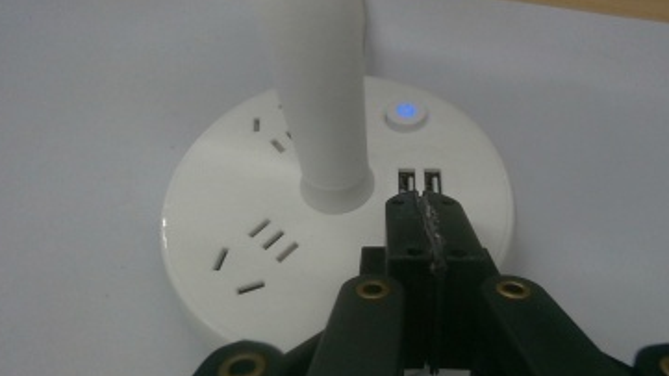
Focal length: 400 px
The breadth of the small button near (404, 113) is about 1.5 centimetres.
